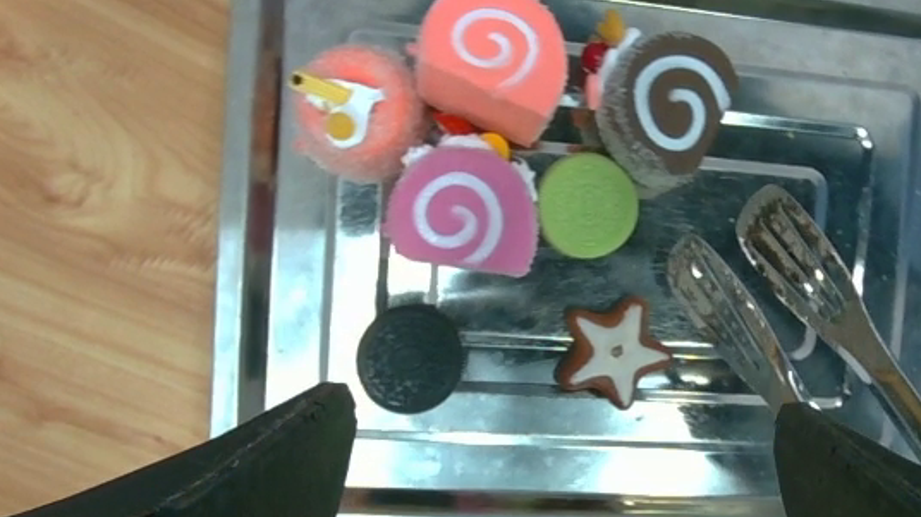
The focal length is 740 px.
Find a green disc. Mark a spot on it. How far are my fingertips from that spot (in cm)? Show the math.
Where the fingertips would meet: pixel (562, 413), depth ≈ 14.9 cm
Green disc: pixel (586, 188), depth ≈ 31.9 cm
Ahead = object depth - fingertip depth = 31.9 - 14.9 = 17.0 cm
Right of the fingertips ≈ 0.9 cm
Down from the fingertips ≈ -7.5 cm
Straight-line distance = √(ahead² + right² + down²) = √(17.0² + 0.9² + (-7.5)²) = 18.6 cm
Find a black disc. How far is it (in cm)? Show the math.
Pixel: (409, 354)
Edges: (411, 306), (411, 413)
Apparent size = 413 - 306 = 107 px
Real size ≈ 4.4 cm
Depth = focal length × real size / apparent size = 740 × 4.4 / 107 = 30.4 cm
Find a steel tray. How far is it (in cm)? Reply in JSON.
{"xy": [870, 119], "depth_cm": 34.6}
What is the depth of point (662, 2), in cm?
32.8
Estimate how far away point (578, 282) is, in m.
0.33
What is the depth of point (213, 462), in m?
0.10
